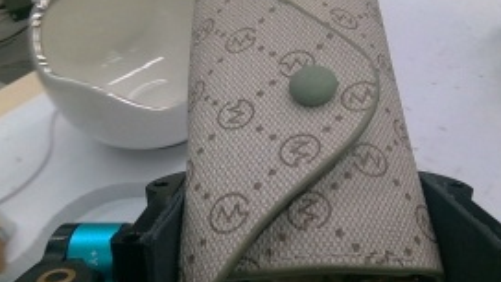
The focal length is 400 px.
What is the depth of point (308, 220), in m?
0.082
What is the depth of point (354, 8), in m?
0.121
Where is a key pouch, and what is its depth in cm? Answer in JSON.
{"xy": [310, 247], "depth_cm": 8.0}
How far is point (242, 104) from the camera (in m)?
0.094
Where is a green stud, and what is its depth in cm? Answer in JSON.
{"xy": [314, 85], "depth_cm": 8.9}
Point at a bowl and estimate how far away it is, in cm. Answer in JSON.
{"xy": [109, 23], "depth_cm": 28.9}
